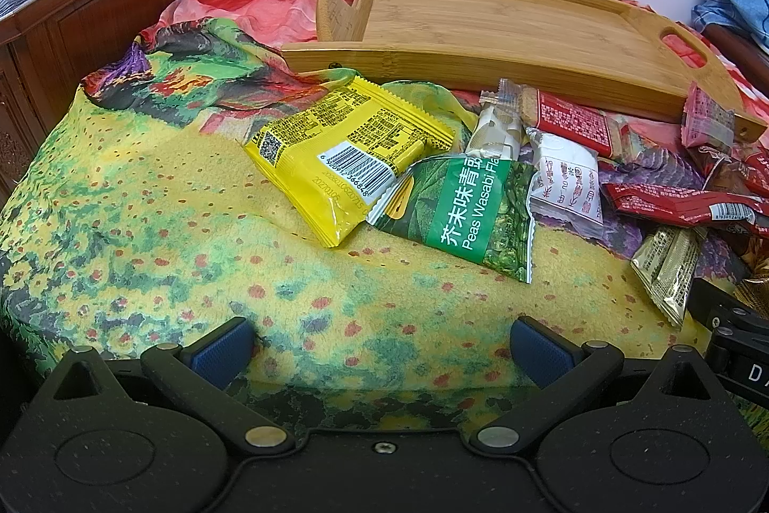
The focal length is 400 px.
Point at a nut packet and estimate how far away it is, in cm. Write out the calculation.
Position in the image: (461, 206)
Endpoints: (400, 177), (534, 226)
Size in the image = √((534 − 400)² + (226 − 177)²) = 143 px
Physical size ≈ 6.1 cm
Depth = focal length × physical size / size in the image = 400 × 6.1 / 143 = 17.1 cm
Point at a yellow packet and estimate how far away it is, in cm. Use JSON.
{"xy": [338, 153], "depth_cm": 17.4}
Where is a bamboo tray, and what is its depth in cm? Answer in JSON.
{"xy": [459, 28], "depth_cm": 27.4}
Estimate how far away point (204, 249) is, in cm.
15.7
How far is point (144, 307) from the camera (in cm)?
14.1
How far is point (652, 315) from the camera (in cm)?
14.3
